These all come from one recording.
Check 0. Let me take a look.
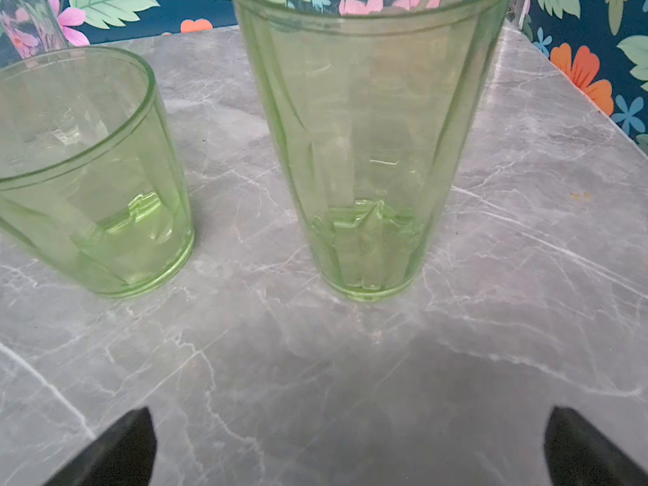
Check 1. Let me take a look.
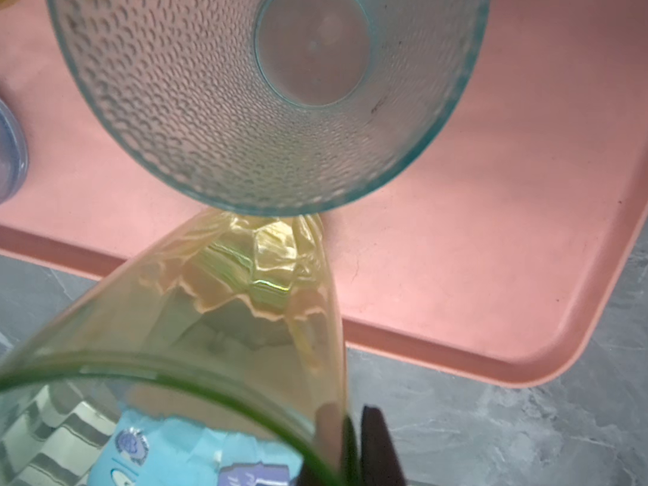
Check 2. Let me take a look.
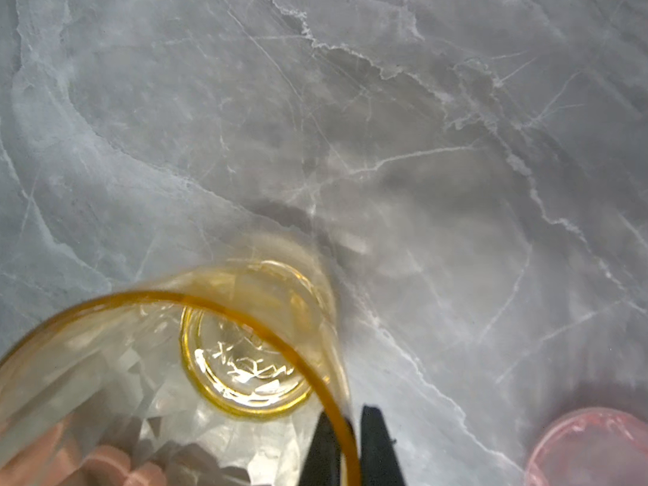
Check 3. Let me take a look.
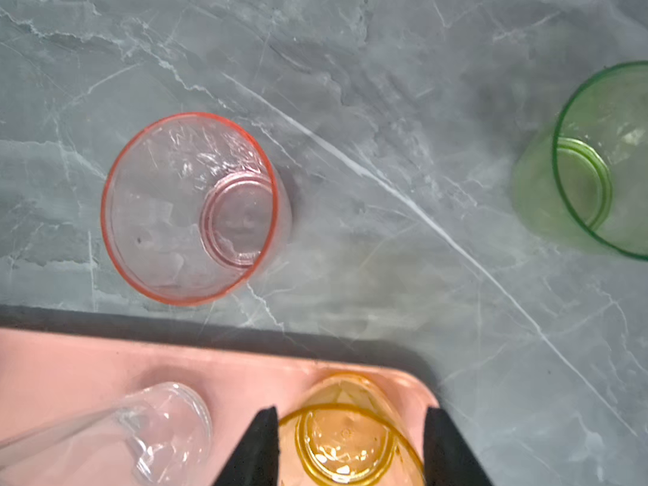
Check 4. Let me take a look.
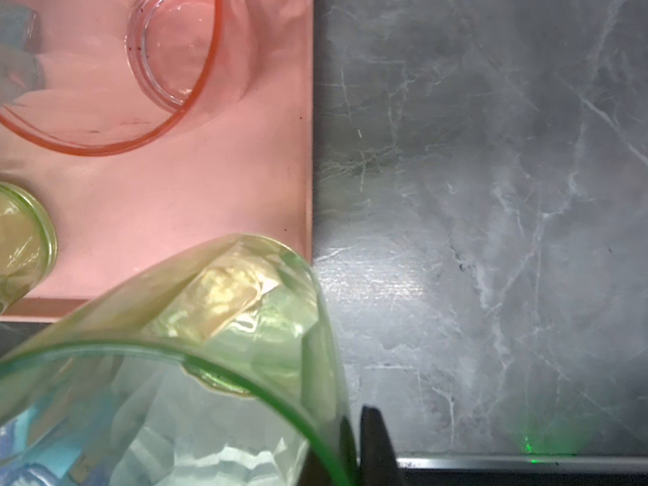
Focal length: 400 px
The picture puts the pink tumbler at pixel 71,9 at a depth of 19.7 cm.
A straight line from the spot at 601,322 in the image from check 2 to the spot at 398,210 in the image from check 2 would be 9.1 cm long.
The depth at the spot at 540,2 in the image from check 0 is 40.0 cm.
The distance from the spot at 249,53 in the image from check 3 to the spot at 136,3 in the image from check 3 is 9.7 cm.
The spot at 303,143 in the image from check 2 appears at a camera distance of 17.9 cm.
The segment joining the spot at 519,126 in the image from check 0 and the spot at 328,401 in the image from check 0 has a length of 21.3 cm.
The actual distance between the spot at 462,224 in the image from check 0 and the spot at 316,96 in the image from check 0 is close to 14.8 cm.
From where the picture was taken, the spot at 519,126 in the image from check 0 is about 26.8 cm away.
